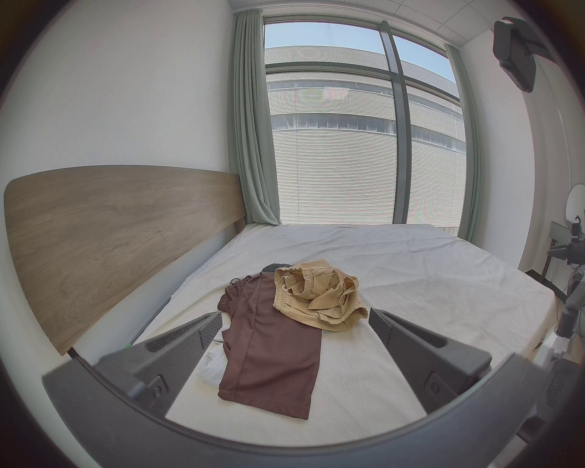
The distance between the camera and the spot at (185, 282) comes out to 57.1 centimetres.
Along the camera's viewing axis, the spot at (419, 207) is 142.2 centimetres out.
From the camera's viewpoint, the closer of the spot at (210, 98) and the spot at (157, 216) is the spot at (157, 216).
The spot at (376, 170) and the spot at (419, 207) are 64.6 centimetres apart.
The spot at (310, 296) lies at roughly 43.5 centimetres from the camera.
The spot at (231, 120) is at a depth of 116.8 centimetres.
